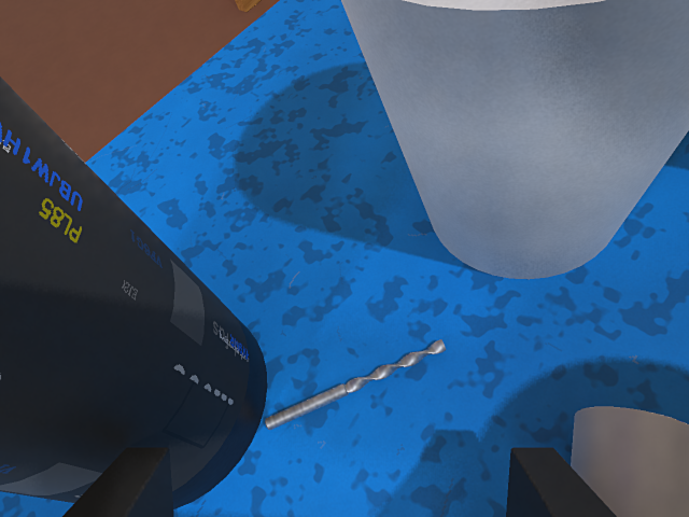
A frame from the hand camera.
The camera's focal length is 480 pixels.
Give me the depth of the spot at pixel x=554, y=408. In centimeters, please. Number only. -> 13.2
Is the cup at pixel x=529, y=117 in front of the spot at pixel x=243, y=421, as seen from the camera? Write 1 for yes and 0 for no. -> 1
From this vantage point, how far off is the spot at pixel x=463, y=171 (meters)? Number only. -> 0.110
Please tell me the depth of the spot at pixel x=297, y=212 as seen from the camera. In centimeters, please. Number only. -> 19.2
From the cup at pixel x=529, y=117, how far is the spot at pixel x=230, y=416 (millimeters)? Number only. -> 106
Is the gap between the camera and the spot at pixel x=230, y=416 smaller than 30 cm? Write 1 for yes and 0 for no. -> 1
